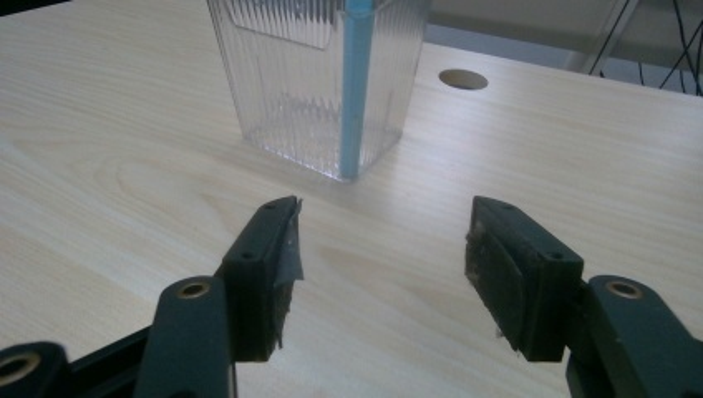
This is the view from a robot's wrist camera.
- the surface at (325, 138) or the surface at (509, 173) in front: surface at (325, 138)
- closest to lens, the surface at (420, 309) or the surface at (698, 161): surface at (420, 309)
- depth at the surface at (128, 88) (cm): 32
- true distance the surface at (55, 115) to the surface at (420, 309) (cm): 31
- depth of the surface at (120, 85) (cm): 32
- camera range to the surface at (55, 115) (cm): 28
